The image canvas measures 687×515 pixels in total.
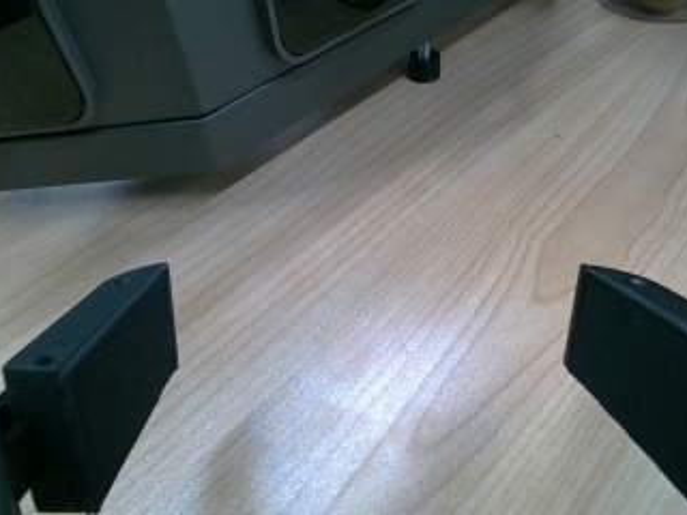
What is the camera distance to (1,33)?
0.110 metres

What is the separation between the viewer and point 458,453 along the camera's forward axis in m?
0.105

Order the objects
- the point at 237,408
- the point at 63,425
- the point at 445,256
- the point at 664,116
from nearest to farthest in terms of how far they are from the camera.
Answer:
the point at 63,425 → the point at 237,408 → the point at 445,256 → the point at 664,116

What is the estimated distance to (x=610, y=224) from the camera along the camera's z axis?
15.0cm

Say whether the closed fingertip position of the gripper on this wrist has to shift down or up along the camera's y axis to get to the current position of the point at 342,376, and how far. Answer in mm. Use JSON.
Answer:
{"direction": "down", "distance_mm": 24}

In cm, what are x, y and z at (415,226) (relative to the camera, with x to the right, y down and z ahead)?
(2.3, -1.0, 15.3)

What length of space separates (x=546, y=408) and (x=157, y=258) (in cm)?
11.9

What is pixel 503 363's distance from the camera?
0.393 feet

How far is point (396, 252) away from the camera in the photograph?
14.6 centimetres

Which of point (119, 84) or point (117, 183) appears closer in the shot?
point (119, 84)

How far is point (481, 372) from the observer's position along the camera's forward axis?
11.8cm

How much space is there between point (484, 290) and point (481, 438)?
0.141ft

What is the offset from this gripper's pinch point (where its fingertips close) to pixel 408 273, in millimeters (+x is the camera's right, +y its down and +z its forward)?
(13, -2, 27)

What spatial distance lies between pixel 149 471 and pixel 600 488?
9.9cm

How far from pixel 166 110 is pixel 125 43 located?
2.0 cm

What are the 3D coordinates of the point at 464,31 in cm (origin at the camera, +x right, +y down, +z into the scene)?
(6.3, -11.9, 24.6)

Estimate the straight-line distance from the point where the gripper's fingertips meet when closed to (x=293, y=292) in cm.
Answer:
3.2

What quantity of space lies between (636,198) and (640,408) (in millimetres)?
110

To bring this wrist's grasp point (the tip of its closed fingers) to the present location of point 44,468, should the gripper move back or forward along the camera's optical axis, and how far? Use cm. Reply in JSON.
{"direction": "back", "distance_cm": 5.1}

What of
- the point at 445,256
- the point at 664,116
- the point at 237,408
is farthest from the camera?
the point at 664,116

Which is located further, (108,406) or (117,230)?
(117,230)

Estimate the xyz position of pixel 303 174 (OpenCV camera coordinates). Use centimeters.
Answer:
(-1.5, -3.1, 17.3)

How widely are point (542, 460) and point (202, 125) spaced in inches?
4.85

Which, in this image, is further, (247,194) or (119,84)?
(247,194)

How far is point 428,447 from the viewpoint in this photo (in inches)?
4.19

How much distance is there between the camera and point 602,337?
7.8 centimetres

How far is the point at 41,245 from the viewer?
0.503 feet
